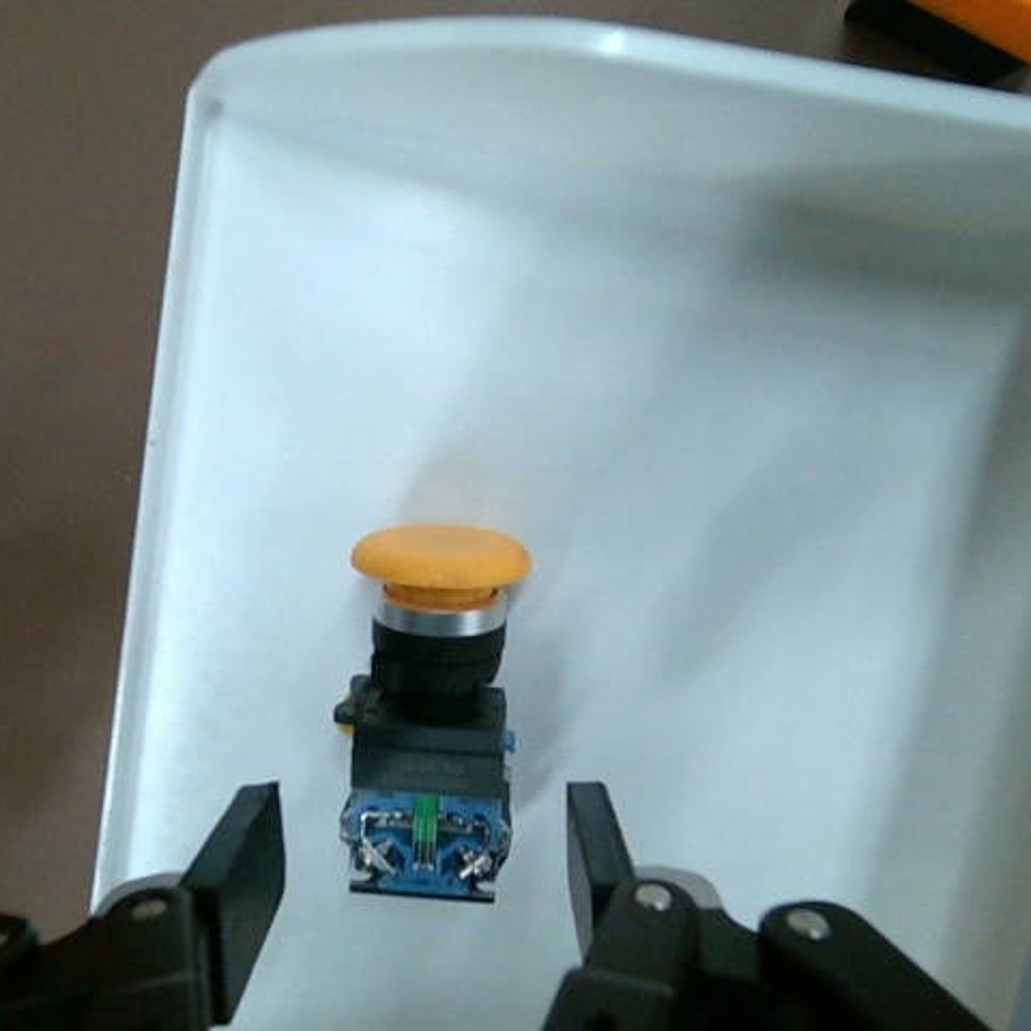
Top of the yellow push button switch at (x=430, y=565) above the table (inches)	8
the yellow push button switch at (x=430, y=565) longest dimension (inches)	2
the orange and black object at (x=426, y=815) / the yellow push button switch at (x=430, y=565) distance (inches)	3
